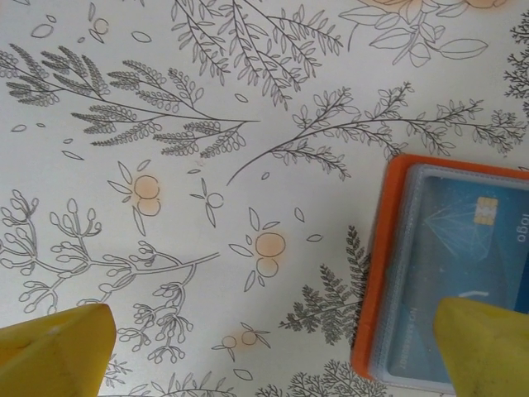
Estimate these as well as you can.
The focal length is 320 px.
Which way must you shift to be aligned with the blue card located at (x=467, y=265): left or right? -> right
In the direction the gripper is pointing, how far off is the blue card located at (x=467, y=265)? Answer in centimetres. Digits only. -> 3.7
